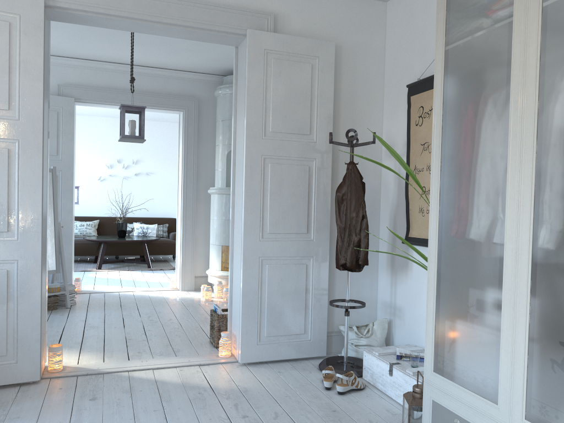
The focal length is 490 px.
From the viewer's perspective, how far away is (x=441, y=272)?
14.7 ft

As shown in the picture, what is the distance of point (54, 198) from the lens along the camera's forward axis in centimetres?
519

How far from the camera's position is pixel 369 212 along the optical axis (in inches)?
151

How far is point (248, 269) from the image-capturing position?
3.43 meters

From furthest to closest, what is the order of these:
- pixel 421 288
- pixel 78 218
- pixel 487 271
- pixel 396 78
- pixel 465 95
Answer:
pixel 78 218 > pixel 465 95 > pixel 487 271 > pixel 396 78 > pixel 421 288

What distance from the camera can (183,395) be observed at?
2.89 m

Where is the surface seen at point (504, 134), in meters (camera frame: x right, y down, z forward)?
(1.97, -0.76, 4.33)

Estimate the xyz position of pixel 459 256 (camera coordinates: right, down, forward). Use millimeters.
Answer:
(1591, 328, 4389)

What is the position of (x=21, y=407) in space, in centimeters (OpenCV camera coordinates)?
(-142, 102, 267)

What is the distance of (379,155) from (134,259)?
6282mm

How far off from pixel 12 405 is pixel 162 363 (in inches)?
38.4

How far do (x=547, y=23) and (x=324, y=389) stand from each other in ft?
10.9

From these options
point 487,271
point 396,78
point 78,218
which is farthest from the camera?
point 78,218

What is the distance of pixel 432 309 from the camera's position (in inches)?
81.0

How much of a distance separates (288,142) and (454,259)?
1.99 meters

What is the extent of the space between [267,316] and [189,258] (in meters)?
3.07

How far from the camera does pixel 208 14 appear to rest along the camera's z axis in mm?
3316

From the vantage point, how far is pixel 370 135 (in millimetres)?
3814

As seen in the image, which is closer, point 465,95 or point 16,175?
point 16,175

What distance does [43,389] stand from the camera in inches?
115

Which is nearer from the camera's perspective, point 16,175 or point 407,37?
point 16,175

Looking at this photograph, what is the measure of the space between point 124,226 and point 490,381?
21.7ft

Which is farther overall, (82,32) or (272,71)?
(82,32)
